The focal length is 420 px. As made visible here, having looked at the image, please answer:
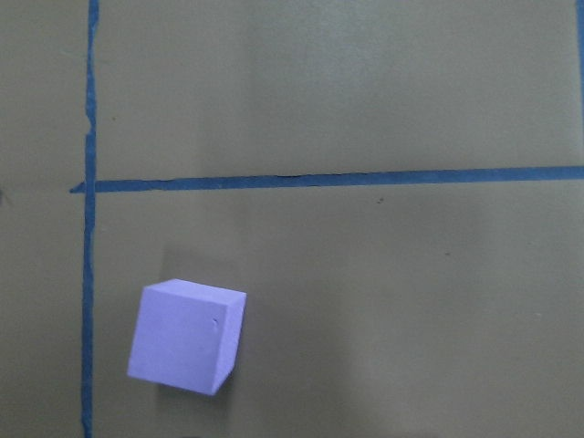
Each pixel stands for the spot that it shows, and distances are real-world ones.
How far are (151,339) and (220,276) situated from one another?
79 mm

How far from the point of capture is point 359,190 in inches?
13.25

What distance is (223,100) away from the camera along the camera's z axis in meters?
0.351

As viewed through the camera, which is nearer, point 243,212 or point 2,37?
point 243,212

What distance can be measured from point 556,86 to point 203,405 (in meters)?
0.374

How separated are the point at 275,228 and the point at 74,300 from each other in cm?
18.0

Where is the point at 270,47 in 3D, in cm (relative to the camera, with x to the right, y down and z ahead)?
(-1.9, -14.1, 35.0)

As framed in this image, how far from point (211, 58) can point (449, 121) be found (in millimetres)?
202

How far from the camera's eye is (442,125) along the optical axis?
1.093 feet

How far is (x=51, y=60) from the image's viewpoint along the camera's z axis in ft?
1.208

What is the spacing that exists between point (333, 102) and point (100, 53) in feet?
0.676

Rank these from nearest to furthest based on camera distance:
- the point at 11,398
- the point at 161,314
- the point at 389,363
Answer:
the point at 161,314 → the point at 389,363 → the point at 11,398

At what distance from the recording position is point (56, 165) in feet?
1.189

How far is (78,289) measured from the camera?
13.95 inches

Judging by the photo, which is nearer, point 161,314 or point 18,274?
point 161,314

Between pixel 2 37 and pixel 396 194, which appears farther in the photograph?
pixel 2 37

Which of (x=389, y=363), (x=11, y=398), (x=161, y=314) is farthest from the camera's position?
(x=11, y=398)

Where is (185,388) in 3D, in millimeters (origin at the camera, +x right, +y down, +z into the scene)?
(-71, 113, 279)

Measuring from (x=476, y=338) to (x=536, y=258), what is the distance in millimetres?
75

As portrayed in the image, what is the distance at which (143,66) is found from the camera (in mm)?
360

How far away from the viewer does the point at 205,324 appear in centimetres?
28.0

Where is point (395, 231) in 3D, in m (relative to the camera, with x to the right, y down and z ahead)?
(0.081, 0.011, 0.332)

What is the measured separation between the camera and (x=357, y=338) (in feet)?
1.083
